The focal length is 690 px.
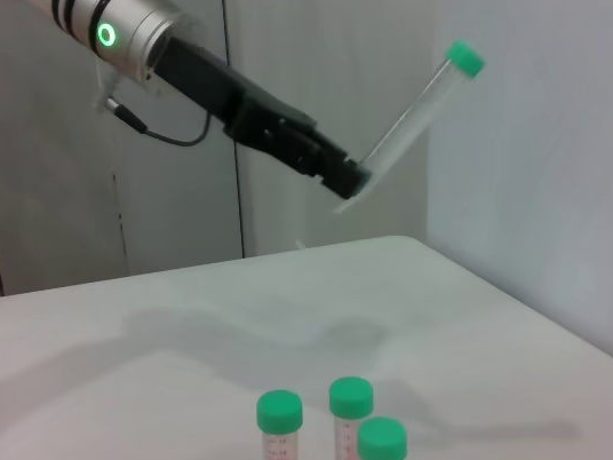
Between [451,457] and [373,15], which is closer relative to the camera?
[451,457]

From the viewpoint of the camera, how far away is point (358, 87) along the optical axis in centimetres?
136.7

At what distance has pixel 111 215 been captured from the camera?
2111 mm

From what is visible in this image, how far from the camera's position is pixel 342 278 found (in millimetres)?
763

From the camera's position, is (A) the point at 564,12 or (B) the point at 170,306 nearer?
(A) the point at 564,12

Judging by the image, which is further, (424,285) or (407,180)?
(407,180)

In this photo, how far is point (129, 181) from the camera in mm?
2135

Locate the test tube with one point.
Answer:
(414, 126)

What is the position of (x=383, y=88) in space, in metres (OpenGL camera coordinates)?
(0.143, 0.261, -1.279)

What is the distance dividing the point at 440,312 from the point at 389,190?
2.179ft

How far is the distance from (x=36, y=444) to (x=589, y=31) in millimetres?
529

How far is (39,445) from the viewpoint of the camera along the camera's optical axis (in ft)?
1.624

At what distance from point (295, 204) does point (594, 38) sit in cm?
125.2

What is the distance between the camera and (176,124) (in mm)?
2125

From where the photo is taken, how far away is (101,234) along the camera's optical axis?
6.907 feet

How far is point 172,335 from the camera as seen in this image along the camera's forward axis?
2.115ft

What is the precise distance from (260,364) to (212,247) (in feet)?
5.633

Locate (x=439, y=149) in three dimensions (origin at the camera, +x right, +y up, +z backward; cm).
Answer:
(15.5, 9.4, -80.6)
